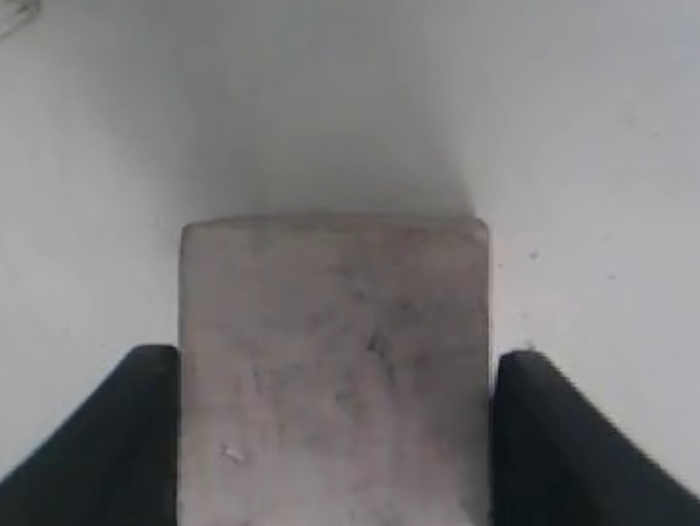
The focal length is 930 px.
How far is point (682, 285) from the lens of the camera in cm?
14.7

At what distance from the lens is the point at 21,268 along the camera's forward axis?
16.4 cm

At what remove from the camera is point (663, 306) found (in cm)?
14.8

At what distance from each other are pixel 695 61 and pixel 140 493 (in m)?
0.104

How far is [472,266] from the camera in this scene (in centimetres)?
10.8

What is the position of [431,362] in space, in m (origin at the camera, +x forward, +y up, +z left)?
(0.109, -0.011, -0.009)

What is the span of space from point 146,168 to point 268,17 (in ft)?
0.110

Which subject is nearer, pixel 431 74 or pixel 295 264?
pixel 295 264

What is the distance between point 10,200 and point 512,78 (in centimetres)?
8.9

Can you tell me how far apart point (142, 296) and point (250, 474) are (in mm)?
78

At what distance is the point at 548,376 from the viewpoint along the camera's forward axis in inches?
4.25

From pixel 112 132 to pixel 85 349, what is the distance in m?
0.038

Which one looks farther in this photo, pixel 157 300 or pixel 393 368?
pixel 157 300

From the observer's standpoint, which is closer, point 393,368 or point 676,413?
point 393,368

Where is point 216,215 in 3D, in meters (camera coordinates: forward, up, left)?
(0.158, 0.008, 0.023)

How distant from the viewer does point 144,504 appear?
9.7 cm

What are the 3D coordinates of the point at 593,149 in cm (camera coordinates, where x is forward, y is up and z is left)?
(14.7, 1.8, -3.9)

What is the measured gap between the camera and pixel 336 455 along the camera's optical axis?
0.346 feet

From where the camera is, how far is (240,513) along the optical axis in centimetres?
8.2

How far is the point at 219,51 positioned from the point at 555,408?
0.285ft

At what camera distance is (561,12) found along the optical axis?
0.480 feet
